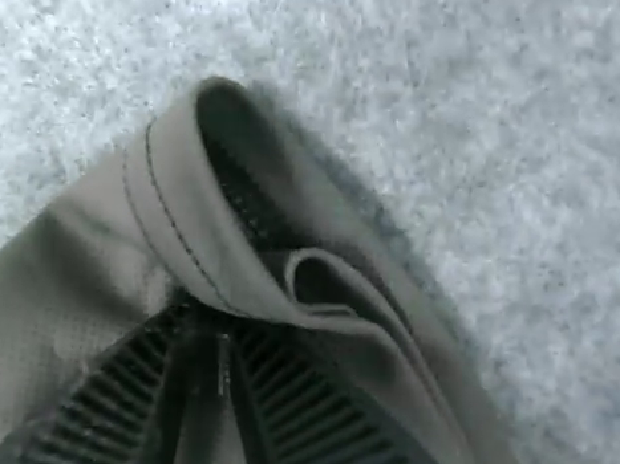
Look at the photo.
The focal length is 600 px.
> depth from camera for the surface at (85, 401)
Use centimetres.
About 9.1 centimetres.
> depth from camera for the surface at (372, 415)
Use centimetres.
About 9.3 centimetres.
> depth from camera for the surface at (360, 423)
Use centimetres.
About 9.2 centimetres.
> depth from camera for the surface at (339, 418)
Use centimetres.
About 9.3 centimetres.
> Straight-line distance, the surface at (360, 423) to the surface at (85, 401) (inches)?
About 1.7 inches.
